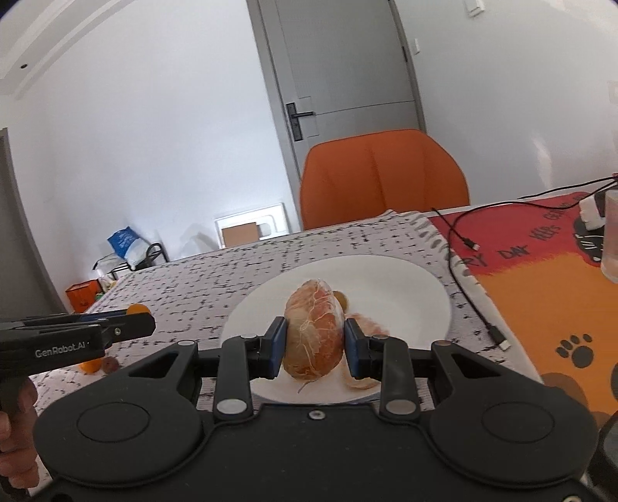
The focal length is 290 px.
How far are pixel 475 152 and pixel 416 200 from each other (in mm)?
580

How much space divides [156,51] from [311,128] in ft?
4.042

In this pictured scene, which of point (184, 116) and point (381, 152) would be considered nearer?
point (381, 152)

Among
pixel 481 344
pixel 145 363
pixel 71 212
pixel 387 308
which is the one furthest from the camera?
pixel 71 212

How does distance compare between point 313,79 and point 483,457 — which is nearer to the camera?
point 483,457

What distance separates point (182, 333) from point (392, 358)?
31.5 centimetres

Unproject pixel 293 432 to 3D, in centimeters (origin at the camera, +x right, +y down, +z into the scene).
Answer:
(-0.5, 3.5, 5.0)

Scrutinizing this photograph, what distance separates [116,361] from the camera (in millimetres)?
270

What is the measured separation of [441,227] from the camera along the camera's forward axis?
1.427 ft

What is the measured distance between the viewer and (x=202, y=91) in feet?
4.864

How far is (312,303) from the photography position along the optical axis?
144mm

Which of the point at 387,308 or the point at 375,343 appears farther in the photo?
the point at 387,308

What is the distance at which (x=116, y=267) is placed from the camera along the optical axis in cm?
179.6

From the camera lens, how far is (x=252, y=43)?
1.368m

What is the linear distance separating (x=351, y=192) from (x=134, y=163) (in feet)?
5.530

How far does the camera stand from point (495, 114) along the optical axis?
82.2 centimetres

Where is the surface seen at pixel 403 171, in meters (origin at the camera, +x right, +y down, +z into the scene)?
(0.250, -0.240, 0.783)

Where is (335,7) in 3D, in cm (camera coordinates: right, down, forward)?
(11.2, -150.5, 127.2)

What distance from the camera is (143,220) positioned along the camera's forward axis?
1819 mm

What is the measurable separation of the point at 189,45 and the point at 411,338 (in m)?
2.005

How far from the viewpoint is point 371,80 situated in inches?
57.95

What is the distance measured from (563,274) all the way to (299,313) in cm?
33.7

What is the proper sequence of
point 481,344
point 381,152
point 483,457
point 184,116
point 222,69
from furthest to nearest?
point 184,116 → point 222,69 → point 381,152 → point 481,344 → point 483,457
